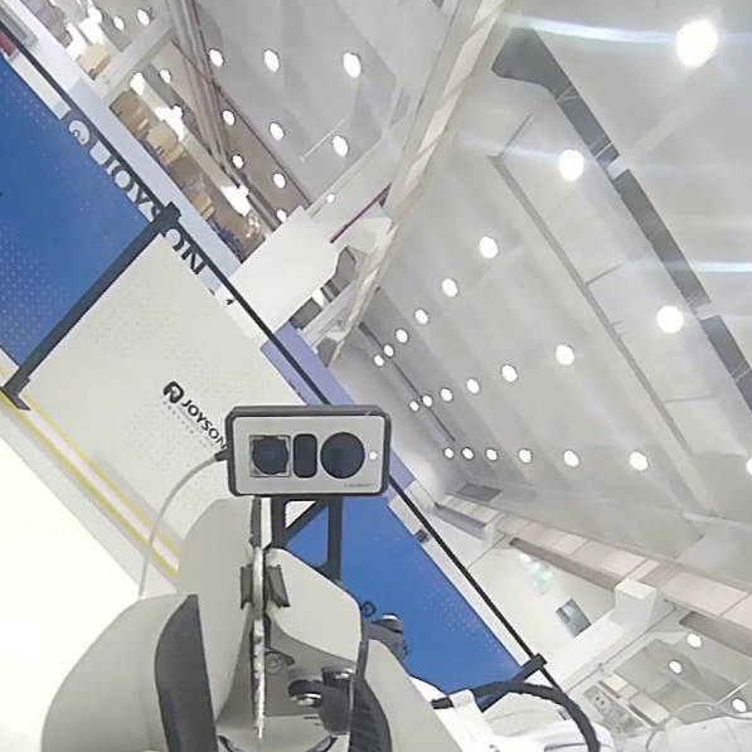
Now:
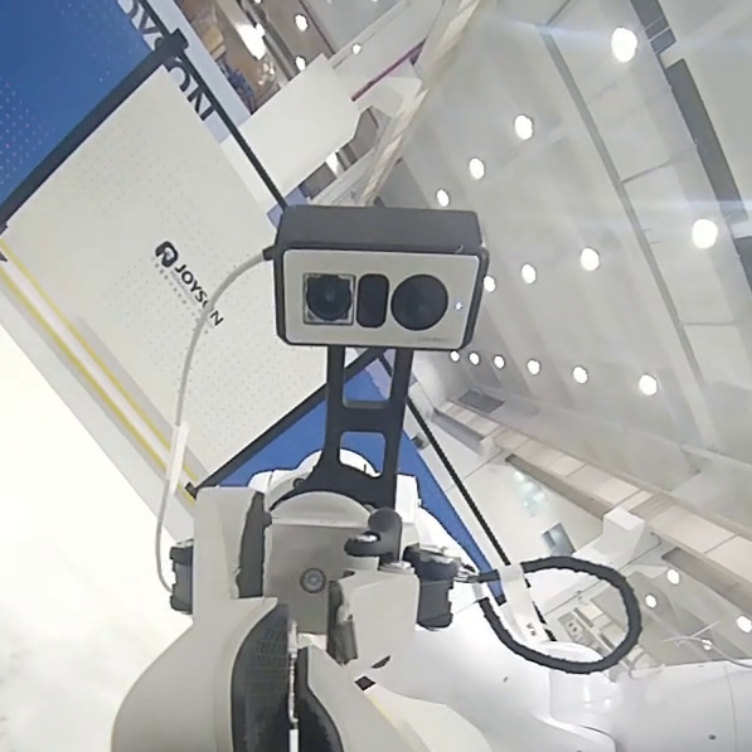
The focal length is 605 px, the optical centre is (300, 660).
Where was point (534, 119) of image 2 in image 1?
[497, 238]
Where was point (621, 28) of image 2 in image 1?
[567, 150]
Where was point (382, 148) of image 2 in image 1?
[361, 280]
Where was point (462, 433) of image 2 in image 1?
[464, 523]
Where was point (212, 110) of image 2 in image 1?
[204, 265]
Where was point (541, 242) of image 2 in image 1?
[516, 344]
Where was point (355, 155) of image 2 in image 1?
[338, 288]
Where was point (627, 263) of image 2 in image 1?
[601, 354]
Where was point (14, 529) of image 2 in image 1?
[53, 647]
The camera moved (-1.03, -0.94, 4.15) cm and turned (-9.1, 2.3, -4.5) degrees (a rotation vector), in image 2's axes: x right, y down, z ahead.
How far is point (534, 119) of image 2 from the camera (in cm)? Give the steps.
Same point in image 1: (497, 238)
Lens distortion: too large to triangulate
Depth by eye ~ 565.0 cm
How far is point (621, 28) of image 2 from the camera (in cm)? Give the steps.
Same point in image 1: (567, 150)
Lens distortion: too large to triangulate
Depth by eye ~ 441.0 cm
